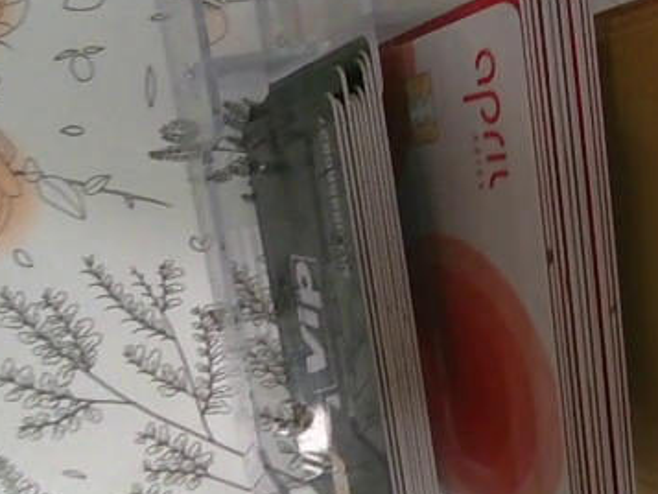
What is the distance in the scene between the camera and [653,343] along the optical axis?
0.357ft

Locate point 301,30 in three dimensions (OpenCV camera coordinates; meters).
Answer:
(-0.006, -0.049, 0.167)

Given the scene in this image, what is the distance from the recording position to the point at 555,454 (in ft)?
0.34

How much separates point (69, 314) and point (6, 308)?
1.3 centimetres

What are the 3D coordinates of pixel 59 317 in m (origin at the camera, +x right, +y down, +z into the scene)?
(-0.060, 0.016, 0.161)

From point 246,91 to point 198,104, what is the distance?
0.01 m

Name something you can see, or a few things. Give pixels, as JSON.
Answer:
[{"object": "clear acrylic slotted card holder", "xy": [233, 43]}]

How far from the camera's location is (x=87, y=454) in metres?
0.17

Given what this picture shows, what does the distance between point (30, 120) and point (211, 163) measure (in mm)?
39

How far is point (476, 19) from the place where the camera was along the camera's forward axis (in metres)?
0.10

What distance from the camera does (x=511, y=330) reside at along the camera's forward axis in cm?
10.9

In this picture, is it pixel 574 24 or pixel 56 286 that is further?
pixel 56 286

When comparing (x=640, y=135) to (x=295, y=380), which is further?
(x=295, y=380)

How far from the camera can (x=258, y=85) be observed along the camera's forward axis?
166mm

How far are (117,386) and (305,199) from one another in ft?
0.22

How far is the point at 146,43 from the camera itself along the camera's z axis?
16.1 centimetres

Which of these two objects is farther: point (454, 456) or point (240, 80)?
point (240, 80)

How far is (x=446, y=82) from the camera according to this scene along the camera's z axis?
113 mm
